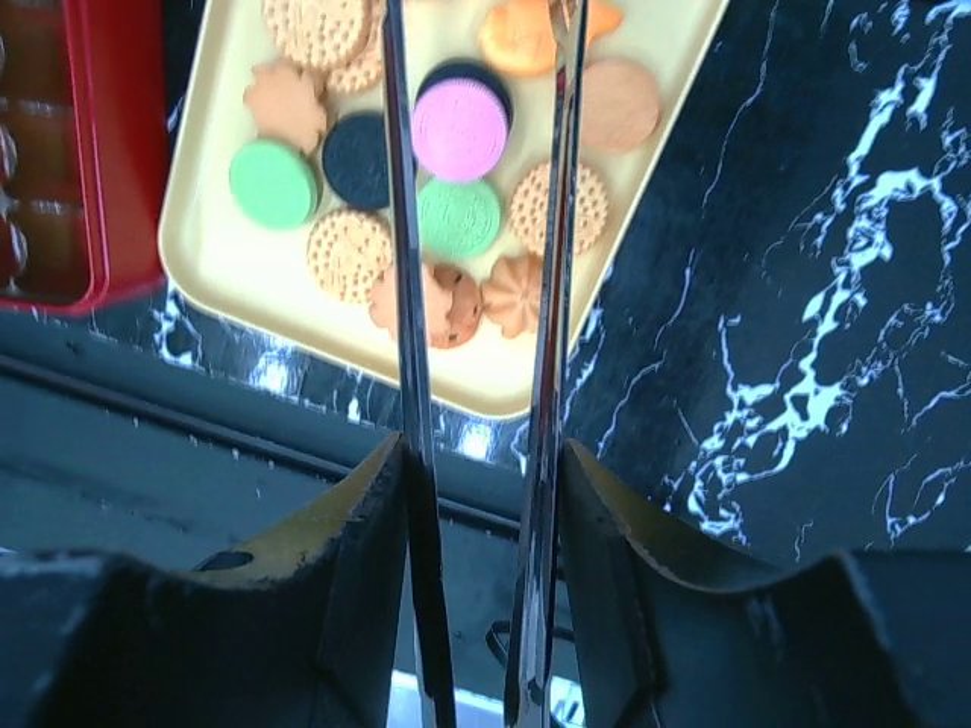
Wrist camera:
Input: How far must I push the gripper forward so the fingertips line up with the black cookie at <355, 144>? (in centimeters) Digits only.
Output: 18.4
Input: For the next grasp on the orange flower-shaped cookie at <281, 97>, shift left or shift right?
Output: left
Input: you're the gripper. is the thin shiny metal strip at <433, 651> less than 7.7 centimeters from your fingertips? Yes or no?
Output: Yes.
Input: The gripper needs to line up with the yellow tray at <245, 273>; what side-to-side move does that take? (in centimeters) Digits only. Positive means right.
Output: -13.0
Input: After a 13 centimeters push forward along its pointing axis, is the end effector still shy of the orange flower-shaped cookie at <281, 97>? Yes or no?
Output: Yes.
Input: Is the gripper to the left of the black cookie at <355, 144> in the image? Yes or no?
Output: No.
